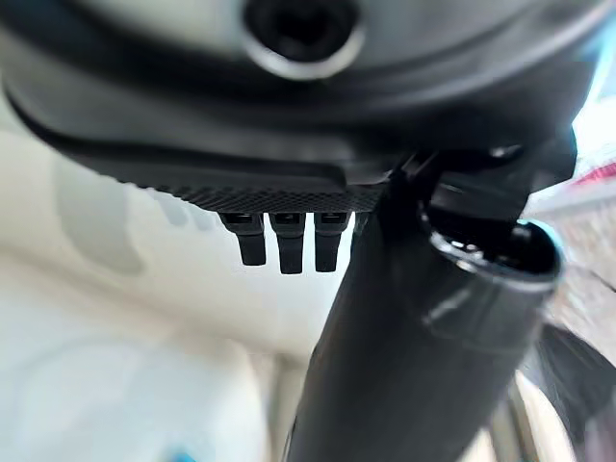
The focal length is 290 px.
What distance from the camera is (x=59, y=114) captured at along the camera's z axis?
0.053m

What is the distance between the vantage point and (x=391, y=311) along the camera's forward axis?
6.7cm

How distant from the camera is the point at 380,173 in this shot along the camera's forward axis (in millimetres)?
63

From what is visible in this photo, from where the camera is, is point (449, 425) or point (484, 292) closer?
point (484, 292)

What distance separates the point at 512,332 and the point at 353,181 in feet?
0.148

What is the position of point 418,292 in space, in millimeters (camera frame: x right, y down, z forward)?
(20, 10, 60)

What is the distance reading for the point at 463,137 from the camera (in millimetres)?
52

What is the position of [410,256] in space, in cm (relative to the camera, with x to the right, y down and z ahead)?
(1.8, 0.3, 6.0)

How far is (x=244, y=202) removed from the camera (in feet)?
0.292

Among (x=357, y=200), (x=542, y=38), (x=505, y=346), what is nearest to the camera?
(x=542, y=38)

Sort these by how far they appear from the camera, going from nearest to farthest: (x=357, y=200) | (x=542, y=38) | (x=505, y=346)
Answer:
(x=542, y=38), (x=505, y=346), (x=357, y=200)

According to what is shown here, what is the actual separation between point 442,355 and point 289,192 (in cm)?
5.3

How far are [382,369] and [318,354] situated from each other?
29 millimetres

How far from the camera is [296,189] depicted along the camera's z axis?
0.075 meters

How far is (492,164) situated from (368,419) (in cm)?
7.0

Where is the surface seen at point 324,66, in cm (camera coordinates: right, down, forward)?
(0.0, -2.6, 4.4)

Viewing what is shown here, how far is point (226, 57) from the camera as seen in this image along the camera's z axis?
4.3 cm

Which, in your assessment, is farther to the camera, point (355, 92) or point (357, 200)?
point (357, 200)

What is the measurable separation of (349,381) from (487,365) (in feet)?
0.112

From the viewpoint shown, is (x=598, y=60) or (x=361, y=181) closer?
(x=598, y=60)

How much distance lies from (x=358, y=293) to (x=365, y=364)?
0.018 m

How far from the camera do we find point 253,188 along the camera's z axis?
0.074 meters

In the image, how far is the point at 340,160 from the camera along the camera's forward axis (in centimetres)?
5.9
